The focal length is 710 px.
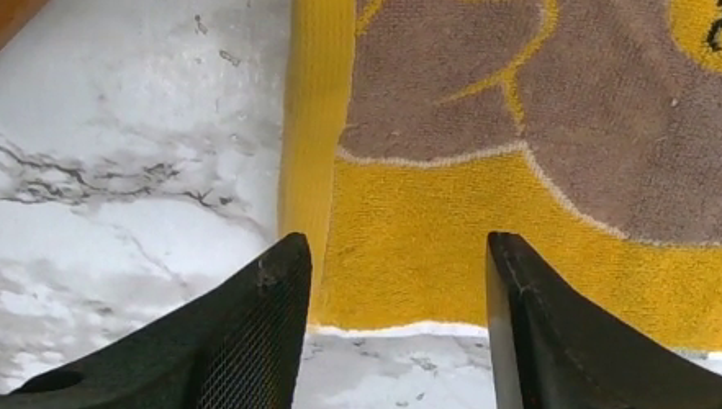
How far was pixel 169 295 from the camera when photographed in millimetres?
253

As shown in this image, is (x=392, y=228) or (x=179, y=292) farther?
(x=179, y=292)

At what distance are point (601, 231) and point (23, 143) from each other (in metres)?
0.184

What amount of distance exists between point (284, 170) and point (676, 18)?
4.96 inches

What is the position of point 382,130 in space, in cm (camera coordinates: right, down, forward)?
(0.7, -2.2, 21.0)

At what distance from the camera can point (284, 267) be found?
12.4cm

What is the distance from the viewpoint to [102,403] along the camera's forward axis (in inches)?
2.55

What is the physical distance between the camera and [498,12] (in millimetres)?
191

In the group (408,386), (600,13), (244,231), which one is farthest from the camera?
(408,386)

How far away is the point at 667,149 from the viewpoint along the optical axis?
214 mm

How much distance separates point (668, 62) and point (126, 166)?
16.8cm

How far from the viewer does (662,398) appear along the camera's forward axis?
0.217 ft

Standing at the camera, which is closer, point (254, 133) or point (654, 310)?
point (254, 133)

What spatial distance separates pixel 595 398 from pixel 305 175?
162mm

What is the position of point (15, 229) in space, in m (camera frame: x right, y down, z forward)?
(-0.111, 0.008, 0.241)

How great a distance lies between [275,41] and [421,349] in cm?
12.4

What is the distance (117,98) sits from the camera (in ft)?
0.720

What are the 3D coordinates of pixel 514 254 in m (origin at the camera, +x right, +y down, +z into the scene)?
(0.027, 0.009, 0.124)

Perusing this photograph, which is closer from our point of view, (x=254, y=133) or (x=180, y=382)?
(x=180, y=382)

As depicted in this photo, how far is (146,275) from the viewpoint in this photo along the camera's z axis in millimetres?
249

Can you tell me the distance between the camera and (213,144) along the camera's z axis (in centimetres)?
22.6

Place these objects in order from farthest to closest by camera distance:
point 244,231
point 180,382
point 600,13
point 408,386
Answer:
point 408,386
point 244,231
point 600,13
point 180,382

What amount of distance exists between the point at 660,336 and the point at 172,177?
0.583 feet
